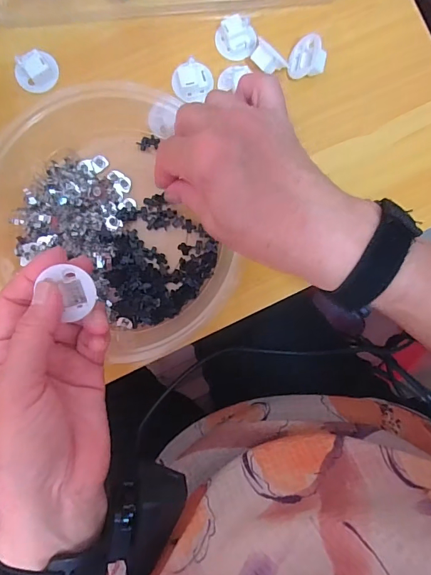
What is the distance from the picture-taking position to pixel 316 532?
22.3 cm

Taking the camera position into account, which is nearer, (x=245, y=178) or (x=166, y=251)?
(x=245, y=178)

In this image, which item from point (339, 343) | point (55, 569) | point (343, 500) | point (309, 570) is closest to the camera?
point (55, 569)

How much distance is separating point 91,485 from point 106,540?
0.04 m

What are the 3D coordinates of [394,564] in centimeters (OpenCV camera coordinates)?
(8.7, 13.4, 19.4)

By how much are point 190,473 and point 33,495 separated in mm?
159

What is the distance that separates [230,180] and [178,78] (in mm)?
157

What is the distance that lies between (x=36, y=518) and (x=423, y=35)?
437 millimetres

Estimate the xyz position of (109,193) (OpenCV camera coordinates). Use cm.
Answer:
(-8.3, -7.3, 31.2)

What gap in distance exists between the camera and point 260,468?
276 millimetres

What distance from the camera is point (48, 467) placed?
0.20 m

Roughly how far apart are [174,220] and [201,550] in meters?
0.23

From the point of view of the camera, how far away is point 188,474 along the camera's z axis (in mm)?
326

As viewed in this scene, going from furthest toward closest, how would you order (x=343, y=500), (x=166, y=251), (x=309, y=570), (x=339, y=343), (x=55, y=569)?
1. (x=339, y=343)
2. (x=166, y=251)
3. (x=343, y=500)
4. (x=309, y=570)
5. (x=55, y=569)

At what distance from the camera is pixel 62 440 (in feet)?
0.66

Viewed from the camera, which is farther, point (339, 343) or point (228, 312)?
point (339, 343)

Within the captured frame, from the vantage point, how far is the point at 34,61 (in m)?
0.30

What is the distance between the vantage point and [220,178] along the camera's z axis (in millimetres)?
206

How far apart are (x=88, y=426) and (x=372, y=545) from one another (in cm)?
16.2

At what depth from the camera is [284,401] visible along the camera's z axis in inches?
14.14

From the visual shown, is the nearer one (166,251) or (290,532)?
(290,532)

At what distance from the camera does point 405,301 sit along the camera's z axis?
0.21 meters

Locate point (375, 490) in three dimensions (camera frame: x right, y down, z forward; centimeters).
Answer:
(10.1, 12.7, 25.1)
